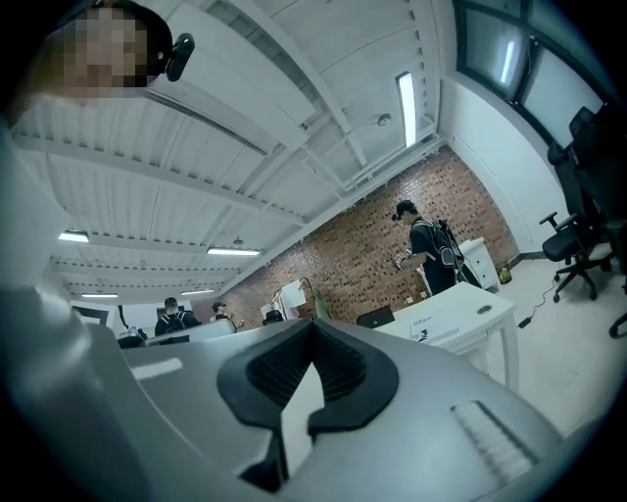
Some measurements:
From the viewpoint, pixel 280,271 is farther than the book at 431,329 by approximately 3.25 m.
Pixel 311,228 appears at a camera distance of 3.31 m.
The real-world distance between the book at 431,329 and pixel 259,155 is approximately 2.25 m.
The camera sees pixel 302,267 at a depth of 3.37 m.
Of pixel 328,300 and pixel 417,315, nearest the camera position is pixel 417,315.
